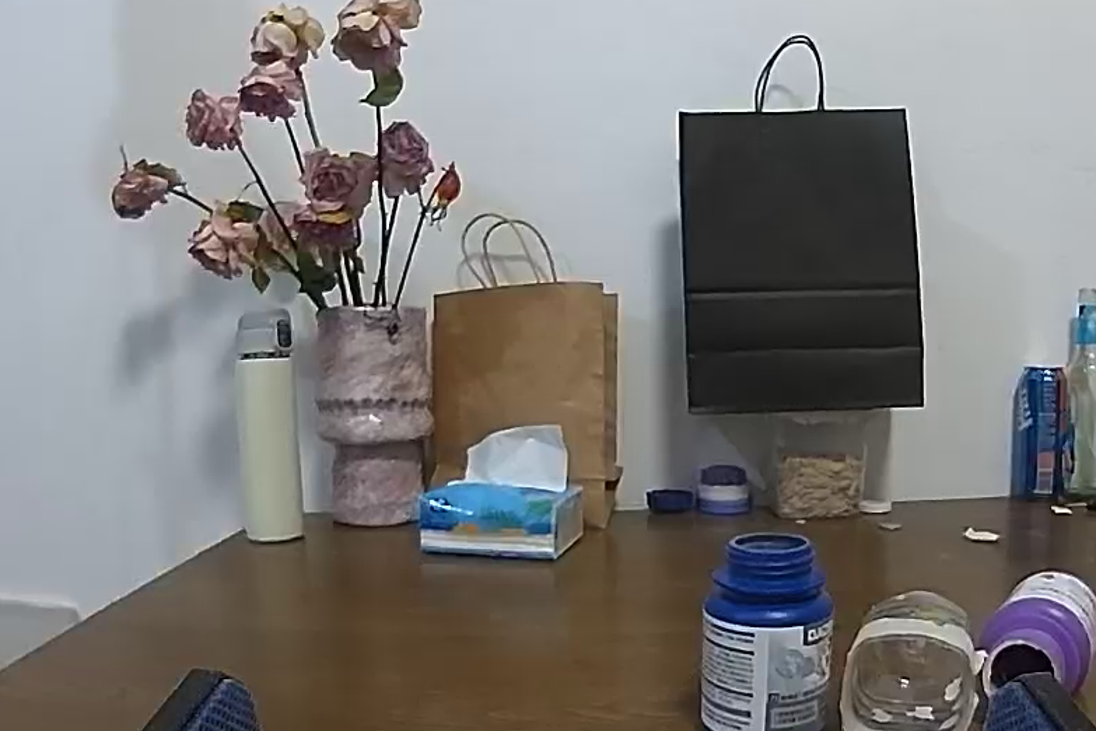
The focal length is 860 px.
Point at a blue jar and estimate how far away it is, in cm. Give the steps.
Location: (767, 619)
Edge pixels: (703, 641), (831, 646)
Apparent size = sqrt((831 - 703)^2 + (646 - 641)^2) = 128 px
Physical size ≈ 6.0 cm
Depth = focal length * physical size / apparent size = 860 * 6.0 / 128 = 40.3 cm
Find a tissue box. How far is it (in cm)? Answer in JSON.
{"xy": [465, 517], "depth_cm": 77.1}
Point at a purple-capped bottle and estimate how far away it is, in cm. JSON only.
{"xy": [1047, 625], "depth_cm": 38.5}
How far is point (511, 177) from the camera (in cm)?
98.1
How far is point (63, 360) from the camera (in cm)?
99.2
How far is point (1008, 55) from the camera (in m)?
0.97
